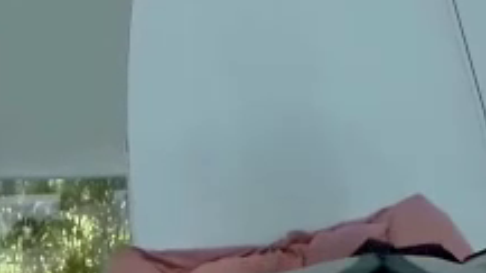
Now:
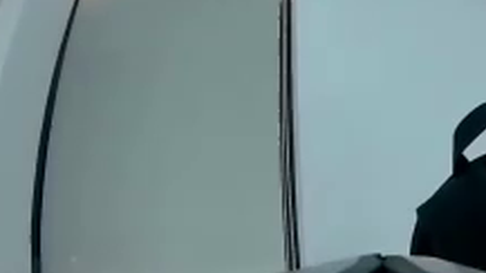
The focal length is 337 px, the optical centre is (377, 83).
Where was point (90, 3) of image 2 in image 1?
out of view
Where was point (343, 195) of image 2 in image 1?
[189, 56]
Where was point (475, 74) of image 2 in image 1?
out of view
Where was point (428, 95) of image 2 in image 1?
out of view
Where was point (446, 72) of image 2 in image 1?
out of view
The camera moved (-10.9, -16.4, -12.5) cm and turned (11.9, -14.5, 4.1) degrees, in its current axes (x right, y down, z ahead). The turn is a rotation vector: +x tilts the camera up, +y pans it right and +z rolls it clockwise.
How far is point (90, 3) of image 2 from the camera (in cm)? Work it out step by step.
Same point in image 1: out of view, so can't triangulate
Depth by eye ≈ 97.4 cm
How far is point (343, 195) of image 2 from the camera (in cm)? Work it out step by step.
Same point in image 1: (189, 56)
Lens distortion: too large to triangulate
Depth by eye ≈ 76.1 cm
